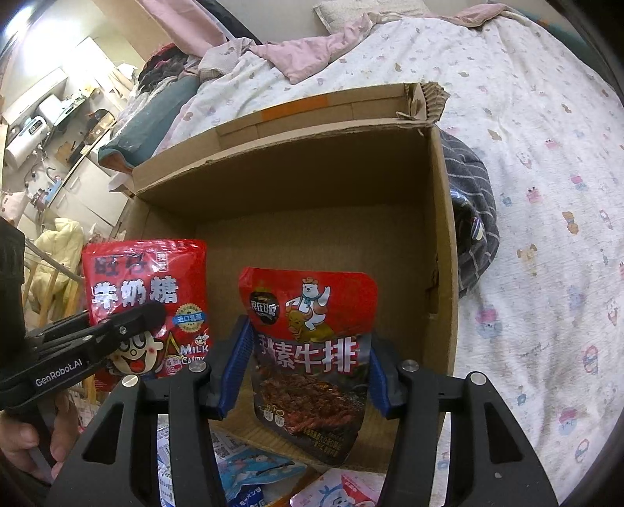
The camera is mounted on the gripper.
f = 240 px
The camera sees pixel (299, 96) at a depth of 43.0 centimetres.
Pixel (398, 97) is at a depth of 22.4 centimetres.
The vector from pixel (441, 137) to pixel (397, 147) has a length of 15.5 centimetres.
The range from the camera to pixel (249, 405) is 15.4 centimetres.
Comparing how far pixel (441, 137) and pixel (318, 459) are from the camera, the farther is pixel (441, 137).
